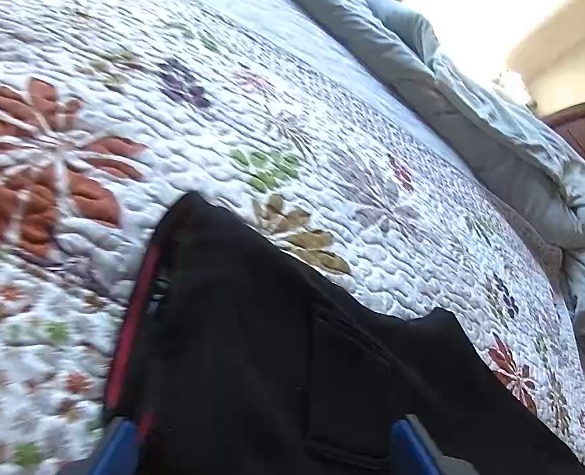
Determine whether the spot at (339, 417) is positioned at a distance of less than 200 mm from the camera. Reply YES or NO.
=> NO
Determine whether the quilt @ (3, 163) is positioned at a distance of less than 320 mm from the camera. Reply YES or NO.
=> YES
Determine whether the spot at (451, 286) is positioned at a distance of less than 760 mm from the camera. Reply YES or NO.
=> YES
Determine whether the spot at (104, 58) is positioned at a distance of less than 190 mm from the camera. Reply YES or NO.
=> NO
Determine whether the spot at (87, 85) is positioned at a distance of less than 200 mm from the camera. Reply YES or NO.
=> NO
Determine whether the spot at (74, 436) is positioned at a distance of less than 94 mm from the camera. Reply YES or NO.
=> NO
